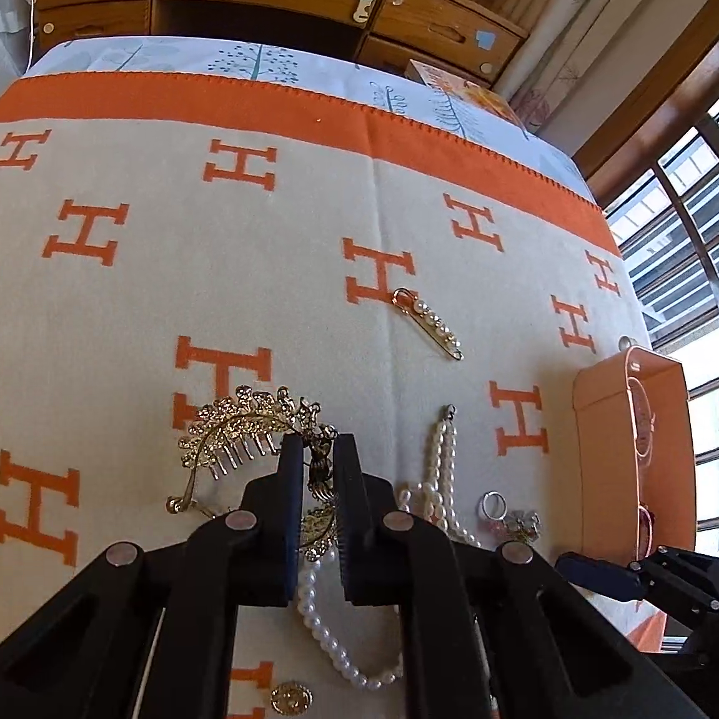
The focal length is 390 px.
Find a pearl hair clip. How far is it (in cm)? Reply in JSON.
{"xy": [411, 305], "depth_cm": 21.3}
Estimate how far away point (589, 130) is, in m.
0.582
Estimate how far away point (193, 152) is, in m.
0.220
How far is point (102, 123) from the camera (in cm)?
21.4
